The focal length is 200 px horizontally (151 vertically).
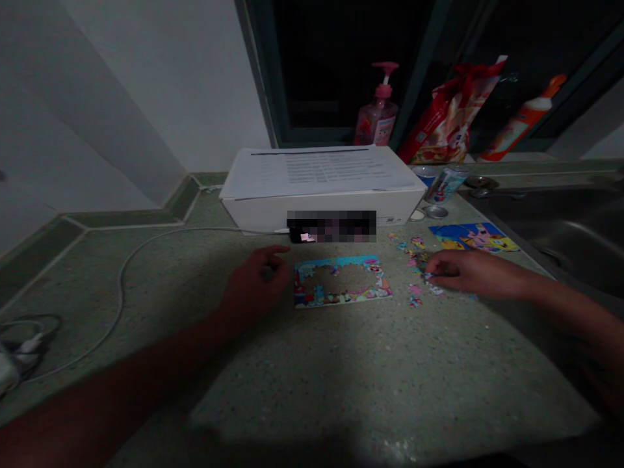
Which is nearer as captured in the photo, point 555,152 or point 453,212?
point 453,212

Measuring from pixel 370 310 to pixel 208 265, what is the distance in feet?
0.963

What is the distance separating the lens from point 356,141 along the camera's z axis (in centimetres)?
49.8

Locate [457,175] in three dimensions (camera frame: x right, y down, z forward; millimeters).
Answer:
(316, -167, 402)

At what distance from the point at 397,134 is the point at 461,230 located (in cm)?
41.5

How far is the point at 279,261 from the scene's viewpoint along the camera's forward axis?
0.310m

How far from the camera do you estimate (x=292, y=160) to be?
41.3 centimetres

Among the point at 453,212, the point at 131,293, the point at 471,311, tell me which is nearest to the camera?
the point at 471,311

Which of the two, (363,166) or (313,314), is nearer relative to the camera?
(313,314)

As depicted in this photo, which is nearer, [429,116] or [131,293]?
[131,293]

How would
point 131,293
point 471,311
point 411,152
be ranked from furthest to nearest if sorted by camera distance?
point 411,152 → point 131,293 → point 471,311

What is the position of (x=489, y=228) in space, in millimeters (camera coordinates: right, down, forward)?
(395, -16, 406)

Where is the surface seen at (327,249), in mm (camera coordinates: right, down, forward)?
(32, 41, 388)

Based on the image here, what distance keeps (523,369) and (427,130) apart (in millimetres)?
607

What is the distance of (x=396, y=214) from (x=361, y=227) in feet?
0.296

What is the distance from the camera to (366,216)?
378mm

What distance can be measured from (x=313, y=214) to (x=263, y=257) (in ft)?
0.454

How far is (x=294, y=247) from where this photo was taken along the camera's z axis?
396 millimetres

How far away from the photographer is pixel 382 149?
444 mm

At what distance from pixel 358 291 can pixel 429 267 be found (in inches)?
5.06

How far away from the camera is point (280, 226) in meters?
0.380

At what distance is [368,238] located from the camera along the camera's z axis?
380mm

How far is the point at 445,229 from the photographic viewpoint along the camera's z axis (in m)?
0.411
